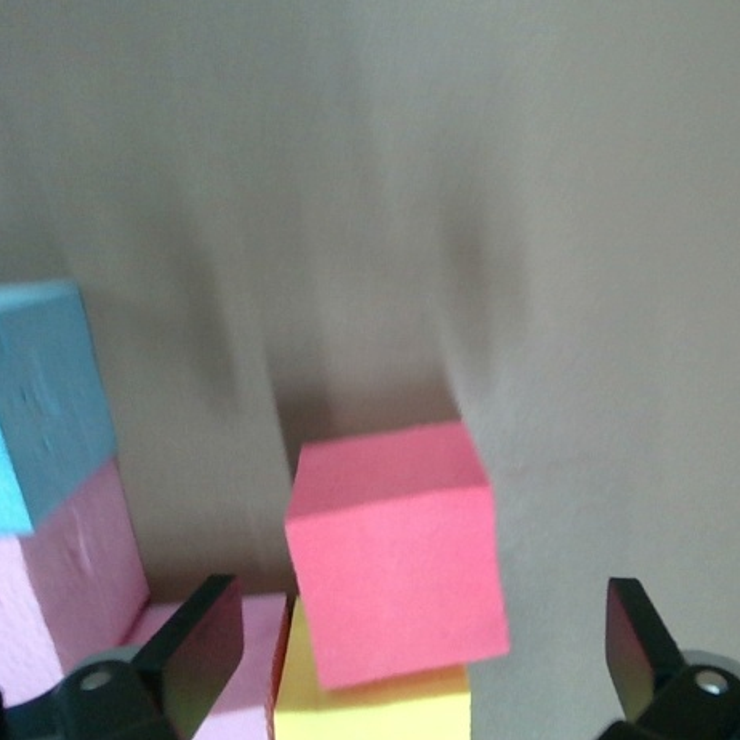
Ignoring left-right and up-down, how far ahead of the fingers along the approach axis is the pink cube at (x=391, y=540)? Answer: 0.6 centimetres
